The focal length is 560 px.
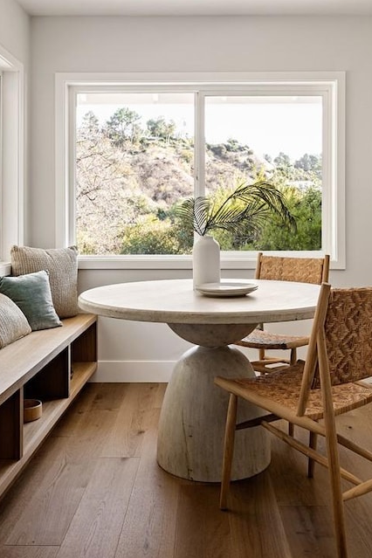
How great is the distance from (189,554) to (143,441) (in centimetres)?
99

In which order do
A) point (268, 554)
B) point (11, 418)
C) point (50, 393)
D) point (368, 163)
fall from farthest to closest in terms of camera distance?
point (368, 163) > point (50, 393) > point (11, 418) > point (268, 554)

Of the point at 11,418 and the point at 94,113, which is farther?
the point at 94,113

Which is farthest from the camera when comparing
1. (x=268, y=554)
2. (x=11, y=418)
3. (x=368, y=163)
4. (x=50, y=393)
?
(x=368, y=163)

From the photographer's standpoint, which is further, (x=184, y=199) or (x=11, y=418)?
(x=184, y=199)

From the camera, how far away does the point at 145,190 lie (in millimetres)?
3926

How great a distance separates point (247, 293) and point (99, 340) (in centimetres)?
179

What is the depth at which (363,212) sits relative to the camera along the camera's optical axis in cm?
379

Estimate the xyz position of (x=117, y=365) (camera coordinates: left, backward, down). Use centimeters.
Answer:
(46, -391, 58)

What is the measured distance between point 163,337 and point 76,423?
0.97 metres

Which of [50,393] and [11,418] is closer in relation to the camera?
[11,418]

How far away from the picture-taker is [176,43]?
12.1 ft

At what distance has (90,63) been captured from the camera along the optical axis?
3725mm

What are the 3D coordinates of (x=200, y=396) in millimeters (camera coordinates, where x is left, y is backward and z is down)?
(-61, -2387, 481)

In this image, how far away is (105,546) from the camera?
1946 mm

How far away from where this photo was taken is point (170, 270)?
3874mm

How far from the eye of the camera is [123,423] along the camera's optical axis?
3101 millimetres

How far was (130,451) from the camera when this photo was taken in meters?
2.73

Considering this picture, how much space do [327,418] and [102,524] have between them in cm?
92

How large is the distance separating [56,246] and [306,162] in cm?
184

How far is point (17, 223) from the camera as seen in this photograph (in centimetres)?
363

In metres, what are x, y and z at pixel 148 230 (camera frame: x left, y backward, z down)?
(0.27, -3.95, -0.35)

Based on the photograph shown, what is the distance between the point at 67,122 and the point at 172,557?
2882mm
